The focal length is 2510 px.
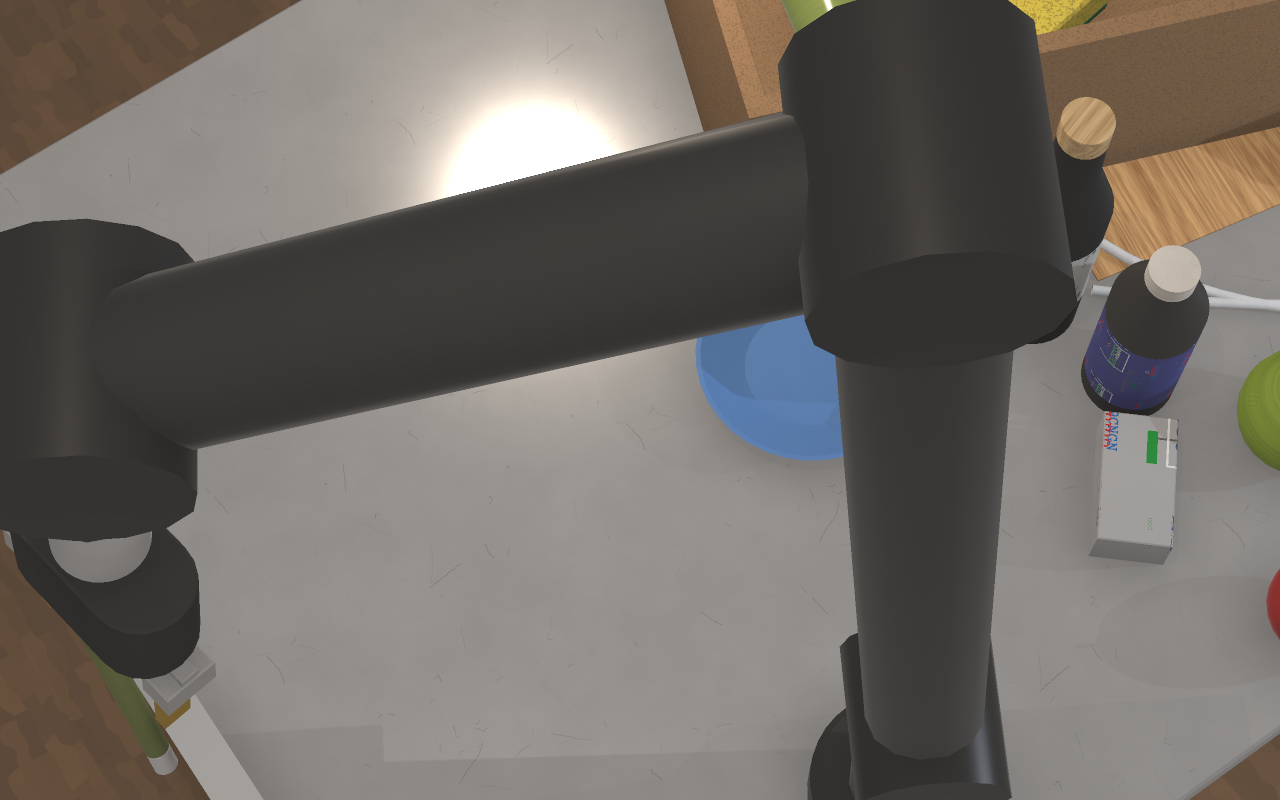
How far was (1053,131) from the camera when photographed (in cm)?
156.1

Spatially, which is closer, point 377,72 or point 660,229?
point 660,229

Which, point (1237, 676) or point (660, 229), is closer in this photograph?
point (660, 229)

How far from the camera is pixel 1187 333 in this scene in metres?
1.46

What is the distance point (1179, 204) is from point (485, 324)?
3.026ft

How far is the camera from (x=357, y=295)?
80.1 centimetres

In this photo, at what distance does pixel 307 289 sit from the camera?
81.0cm

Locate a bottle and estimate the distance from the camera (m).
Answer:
(1146, 333), 1.457 m

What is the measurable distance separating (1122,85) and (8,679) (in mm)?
1385

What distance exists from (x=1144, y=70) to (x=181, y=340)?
33.31 inches

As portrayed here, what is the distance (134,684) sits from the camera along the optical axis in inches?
45.59

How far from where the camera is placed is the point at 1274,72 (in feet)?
5.13

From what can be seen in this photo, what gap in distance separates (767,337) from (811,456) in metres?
0.09

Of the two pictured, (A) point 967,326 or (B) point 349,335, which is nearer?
(A) point 967,326

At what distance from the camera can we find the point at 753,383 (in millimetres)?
1564

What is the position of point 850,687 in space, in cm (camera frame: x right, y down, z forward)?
(11.1, 15.1, 132.0)

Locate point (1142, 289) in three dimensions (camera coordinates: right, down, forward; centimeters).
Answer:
(29.0, -6.4, 144.8)

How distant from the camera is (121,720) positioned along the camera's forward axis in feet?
8.02
